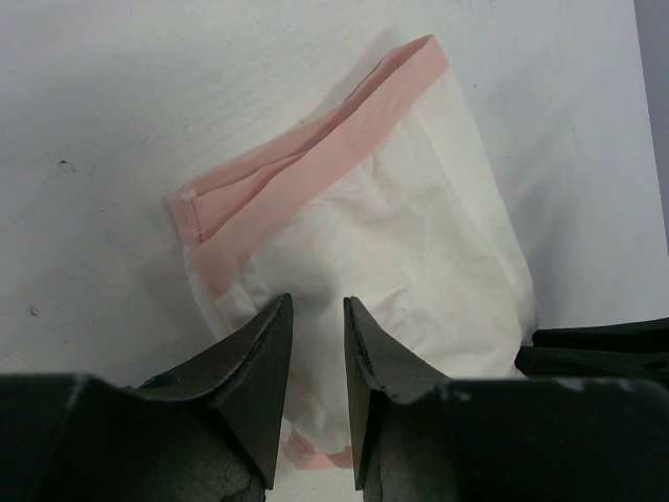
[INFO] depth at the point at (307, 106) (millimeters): 157
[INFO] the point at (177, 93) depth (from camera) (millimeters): 127
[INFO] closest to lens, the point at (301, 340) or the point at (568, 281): point at (301, 340)
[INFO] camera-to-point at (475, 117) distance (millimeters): 226
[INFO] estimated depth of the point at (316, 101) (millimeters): 160
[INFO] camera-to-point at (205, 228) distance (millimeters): 134
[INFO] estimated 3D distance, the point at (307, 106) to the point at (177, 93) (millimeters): 50
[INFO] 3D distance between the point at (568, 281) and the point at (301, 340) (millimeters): 246
